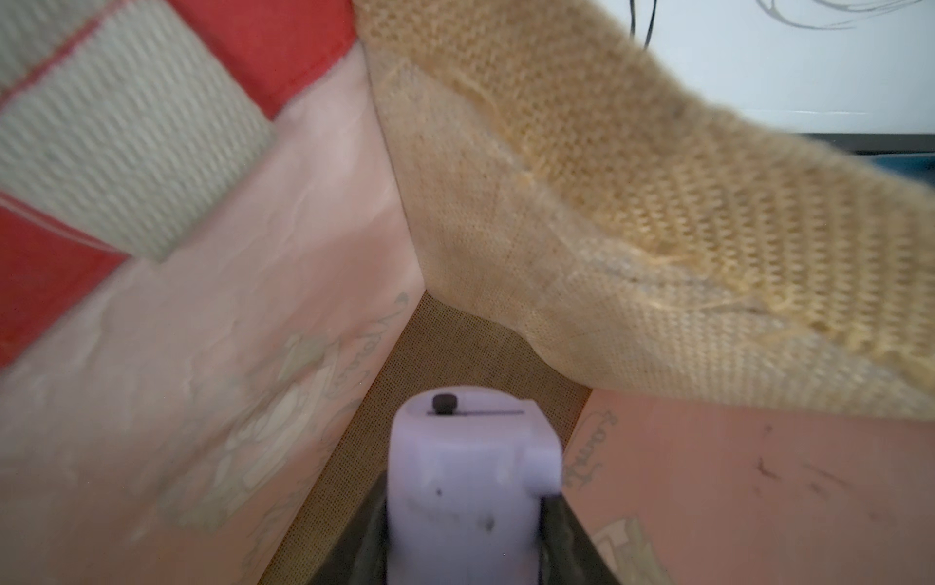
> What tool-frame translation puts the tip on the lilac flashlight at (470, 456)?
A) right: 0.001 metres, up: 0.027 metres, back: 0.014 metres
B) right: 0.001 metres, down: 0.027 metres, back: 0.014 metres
A
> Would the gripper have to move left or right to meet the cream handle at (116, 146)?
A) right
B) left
B
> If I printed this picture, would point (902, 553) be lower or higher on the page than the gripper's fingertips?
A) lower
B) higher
A
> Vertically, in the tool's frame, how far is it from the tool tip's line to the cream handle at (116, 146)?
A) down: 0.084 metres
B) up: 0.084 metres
B
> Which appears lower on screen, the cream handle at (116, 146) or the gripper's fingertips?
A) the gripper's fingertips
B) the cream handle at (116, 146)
A
